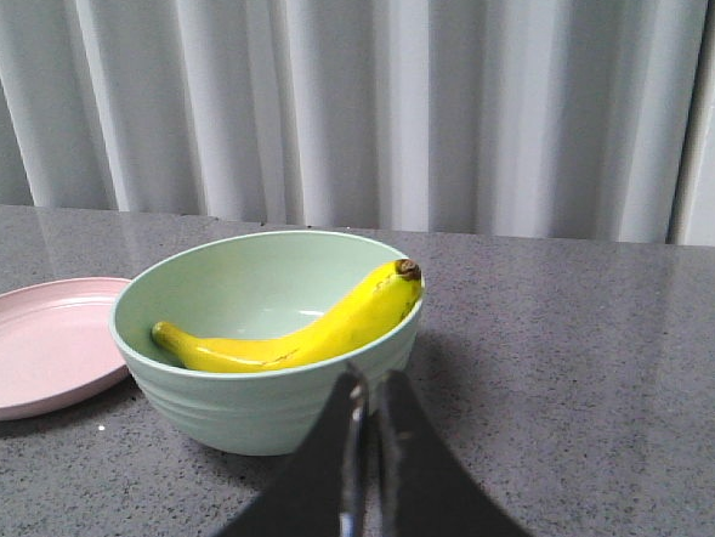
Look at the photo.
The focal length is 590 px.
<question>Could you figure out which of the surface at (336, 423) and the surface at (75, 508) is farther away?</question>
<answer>surface at (75, 508)</answer>
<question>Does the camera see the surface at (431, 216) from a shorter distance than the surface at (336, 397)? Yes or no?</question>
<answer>no</answer>
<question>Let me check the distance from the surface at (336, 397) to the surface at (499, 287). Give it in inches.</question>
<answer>19.5</answer>
